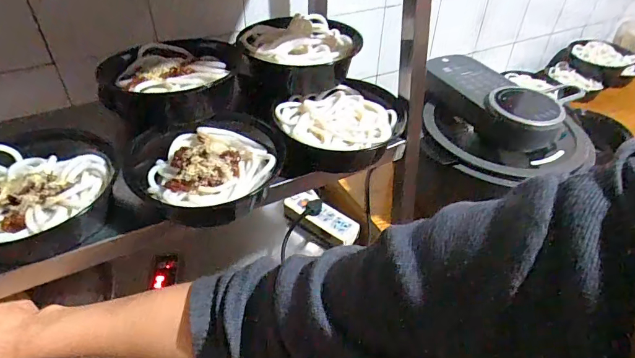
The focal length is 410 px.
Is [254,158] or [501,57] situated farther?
[501,57]

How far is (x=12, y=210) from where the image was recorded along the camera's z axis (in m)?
0.393

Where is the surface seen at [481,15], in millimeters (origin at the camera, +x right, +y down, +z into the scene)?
(416, -415, 1035)

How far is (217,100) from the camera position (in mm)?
480

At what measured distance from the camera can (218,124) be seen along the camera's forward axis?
50.8 cm

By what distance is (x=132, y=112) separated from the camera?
48.1cm

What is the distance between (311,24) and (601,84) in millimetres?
1025

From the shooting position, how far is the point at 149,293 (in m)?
0.399

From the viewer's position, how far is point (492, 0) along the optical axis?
102.3 cm

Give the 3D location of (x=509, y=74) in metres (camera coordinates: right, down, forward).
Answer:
(0.565, -0.307, 1.200)

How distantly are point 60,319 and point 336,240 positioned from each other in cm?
50.9

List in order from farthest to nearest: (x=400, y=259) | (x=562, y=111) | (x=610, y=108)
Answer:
1. (x=610, y=108)
2. (x=562, y=111)
3. (x=400, y=259)

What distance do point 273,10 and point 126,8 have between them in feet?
0.913

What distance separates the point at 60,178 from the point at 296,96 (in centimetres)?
29.4

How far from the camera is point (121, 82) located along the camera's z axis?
0.482 meters

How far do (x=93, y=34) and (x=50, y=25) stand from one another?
5.4 centimetres

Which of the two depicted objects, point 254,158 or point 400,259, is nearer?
point 400,259

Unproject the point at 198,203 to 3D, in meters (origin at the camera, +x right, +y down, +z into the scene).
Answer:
(-0.124, 0.025, 0.422)

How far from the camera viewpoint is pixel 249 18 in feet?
2.551

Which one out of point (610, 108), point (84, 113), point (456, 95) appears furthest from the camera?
point (610, 108)

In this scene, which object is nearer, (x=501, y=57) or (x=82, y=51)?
(x=82, y=51)

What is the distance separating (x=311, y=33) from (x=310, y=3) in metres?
0.218

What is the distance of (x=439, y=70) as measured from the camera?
30.63 inches
